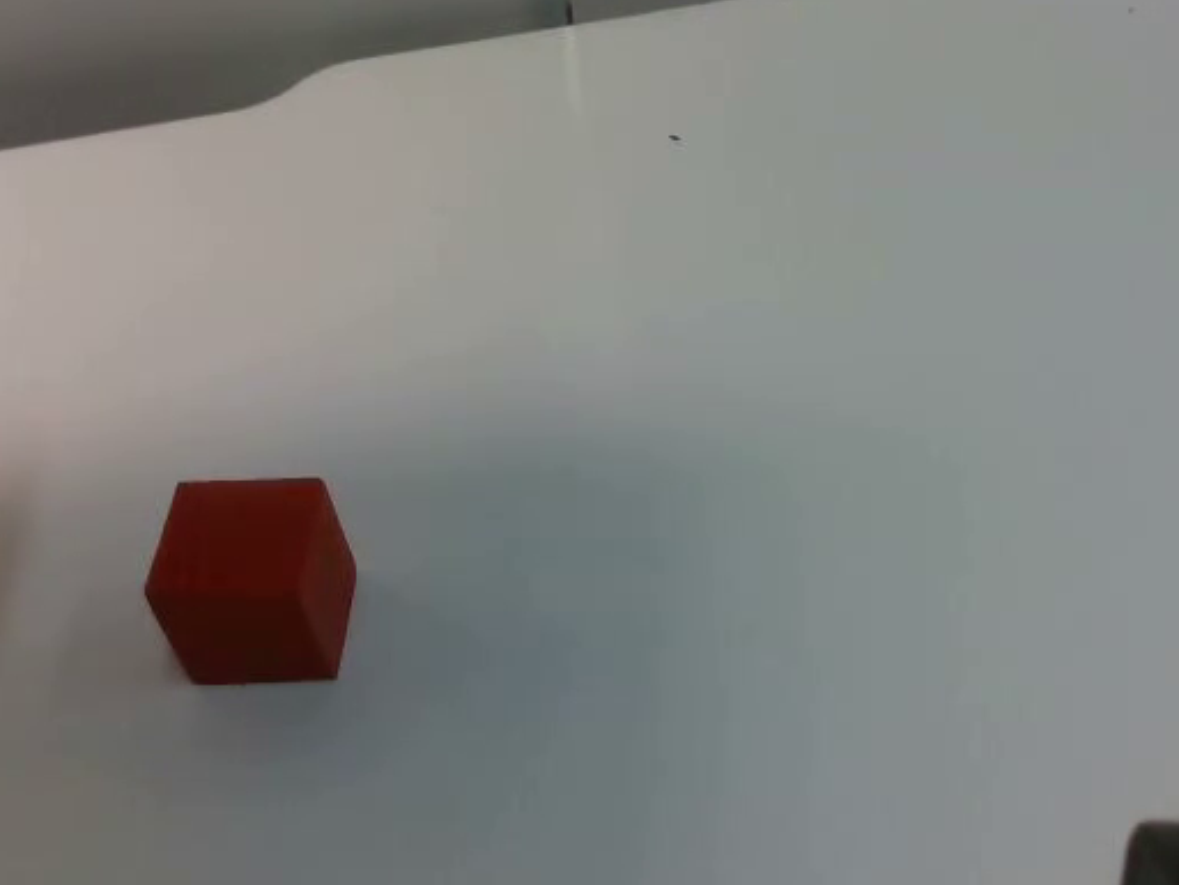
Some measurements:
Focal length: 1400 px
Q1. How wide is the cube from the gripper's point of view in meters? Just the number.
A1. 0.074

